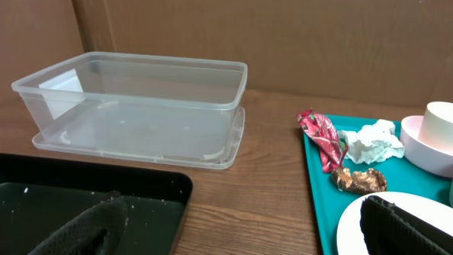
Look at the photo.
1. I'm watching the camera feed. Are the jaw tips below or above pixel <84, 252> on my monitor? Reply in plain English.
In the shot, the jaw tips are above pixel <84, 252>.
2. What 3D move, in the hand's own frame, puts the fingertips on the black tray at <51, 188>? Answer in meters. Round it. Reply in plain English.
In the end effector's own frame, reaching the black tray at <51, 188> takes a move of 0.24 meters left, 0.14 meters down and 0.17 meters forward.
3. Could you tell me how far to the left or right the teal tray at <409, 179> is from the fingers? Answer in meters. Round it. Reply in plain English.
The arm's lateral step to align the jaws with the teal tray at <409, 179> is 0.24 meters right.
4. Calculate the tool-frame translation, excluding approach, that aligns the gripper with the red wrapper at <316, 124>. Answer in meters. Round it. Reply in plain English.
To line the gripper up with the red wrapper at <316, 124> in its own frame, it should move 0.12 meters right and 0.13 meters down.
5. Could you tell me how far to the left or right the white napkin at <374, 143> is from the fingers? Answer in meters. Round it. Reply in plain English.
The arm's lateral step to align the jaws with the white napkin at <374, 143> is 0.19 meters right.
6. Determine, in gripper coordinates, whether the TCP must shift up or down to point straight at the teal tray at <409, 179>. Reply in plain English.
In the gripper's own frame, the vertical direction toward the teal tray at <409, 179> is down.
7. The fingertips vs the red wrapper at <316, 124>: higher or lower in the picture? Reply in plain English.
The fingertips are lower in the picture.
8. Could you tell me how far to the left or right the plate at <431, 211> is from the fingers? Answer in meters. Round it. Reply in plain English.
The arm's lateral step to align the jaws with the plate at <431, 211> is 0.21 meters right.
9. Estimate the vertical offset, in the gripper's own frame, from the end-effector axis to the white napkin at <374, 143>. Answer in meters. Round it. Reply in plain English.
The TCP, moving up or down in the tool frame to center on the white napkin at <374, 143>, needs to go 0.12 meters down.
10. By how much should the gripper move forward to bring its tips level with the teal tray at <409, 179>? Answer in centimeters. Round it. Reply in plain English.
Moving straight along its axis, the tool tip reaches the level of the teal tray at <409, 179> after 21 centimeters.
